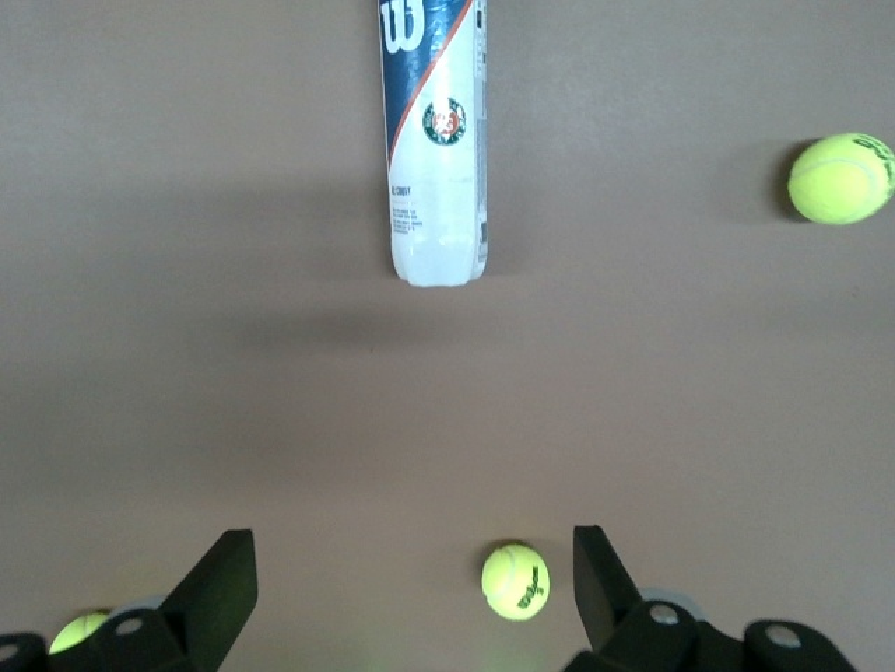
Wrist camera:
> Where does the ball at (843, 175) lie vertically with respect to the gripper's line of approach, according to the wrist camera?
0.150m up
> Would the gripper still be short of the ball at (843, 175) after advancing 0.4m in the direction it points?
no
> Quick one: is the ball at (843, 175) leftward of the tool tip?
no
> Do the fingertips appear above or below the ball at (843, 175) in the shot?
below
